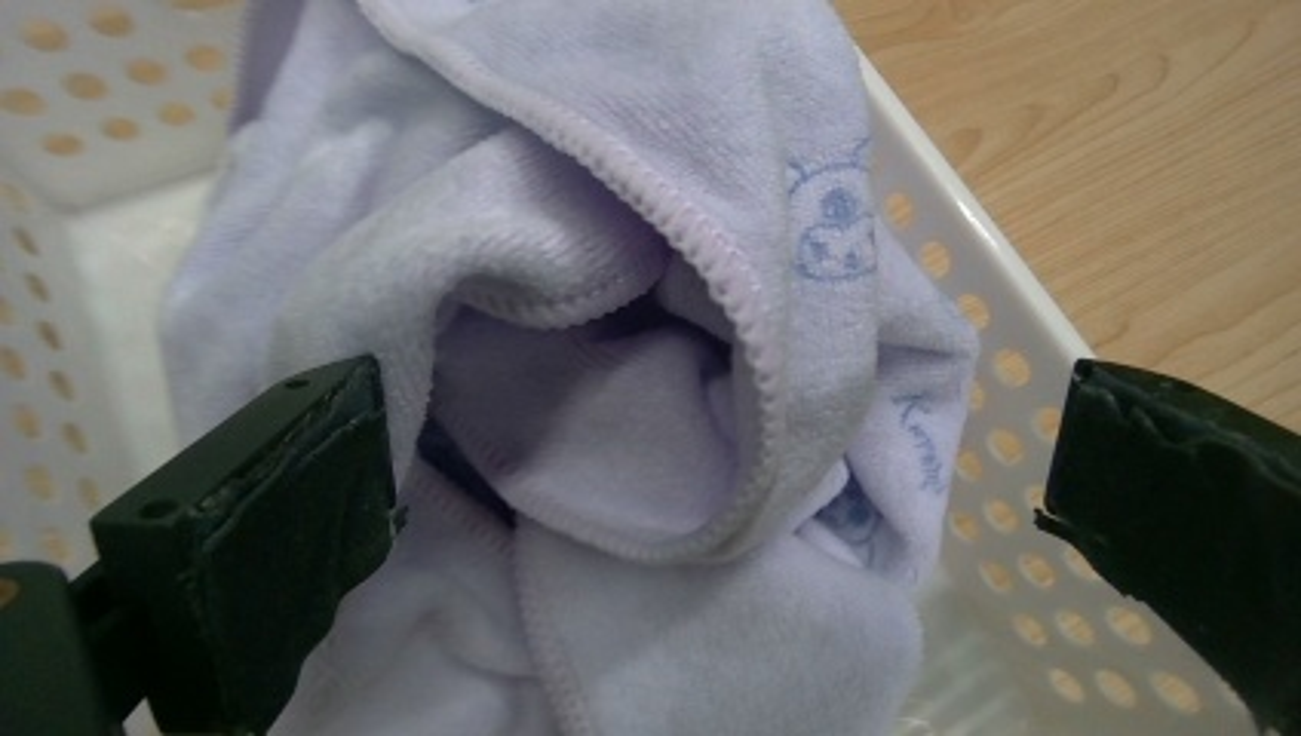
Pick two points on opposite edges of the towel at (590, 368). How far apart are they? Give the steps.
Actual size ≈ 16.3 cm
Endpoints: (170, 368), (971, 368)
Size in the image = 971 − 170 = 801 px
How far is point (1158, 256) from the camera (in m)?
0.26
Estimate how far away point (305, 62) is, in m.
0.15
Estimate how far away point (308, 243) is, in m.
0.12
